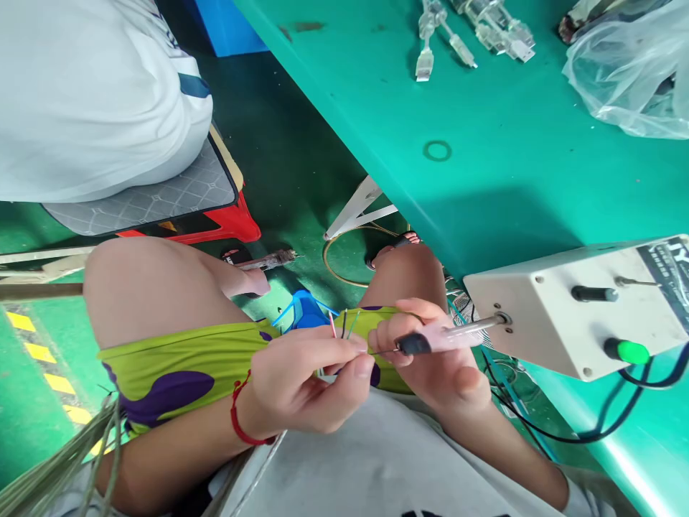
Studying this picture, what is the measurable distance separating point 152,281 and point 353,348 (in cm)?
29.0

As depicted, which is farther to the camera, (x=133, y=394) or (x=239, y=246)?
(x=239, y=246)

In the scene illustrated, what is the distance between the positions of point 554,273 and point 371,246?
0.88m

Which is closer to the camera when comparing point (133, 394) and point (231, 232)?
point (133, 394)

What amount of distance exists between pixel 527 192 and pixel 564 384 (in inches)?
9.67

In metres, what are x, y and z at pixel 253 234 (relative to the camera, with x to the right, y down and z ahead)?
(-0.379, -0.133, 0.899)

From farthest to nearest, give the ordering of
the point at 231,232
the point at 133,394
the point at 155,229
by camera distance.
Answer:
the point at 155,229
the point at 231,232
the point at 133,394

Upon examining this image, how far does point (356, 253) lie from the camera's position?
102.3 centimetres

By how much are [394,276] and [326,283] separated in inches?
22.75

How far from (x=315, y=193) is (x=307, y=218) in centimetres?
16.4

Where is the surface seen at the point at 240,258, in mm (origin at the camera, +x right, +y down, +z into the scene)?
(-386, 1, 802)

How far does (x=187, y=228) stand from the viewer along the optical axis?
0.92 metres

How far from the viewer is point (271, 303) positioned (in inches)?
36.46

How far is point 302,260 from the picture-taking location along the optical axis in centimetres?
96.5

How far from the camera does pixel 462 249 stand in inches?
8.86

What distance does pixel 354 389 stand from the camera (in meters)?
0.14

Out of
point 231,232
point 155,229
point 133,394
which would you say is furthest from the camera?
point 155,229

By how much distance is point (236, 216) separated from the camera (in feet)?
2.44

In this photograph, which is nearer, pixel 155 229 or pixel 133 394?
pixel 133 394

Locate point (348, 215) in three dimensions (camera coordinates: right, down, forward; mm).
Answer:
(9, -168, 666)

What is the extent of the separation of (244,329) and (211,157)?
46.2 cm

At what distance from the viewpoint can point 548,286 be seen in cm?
15.4

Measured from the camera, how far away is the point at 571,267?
16.1cm
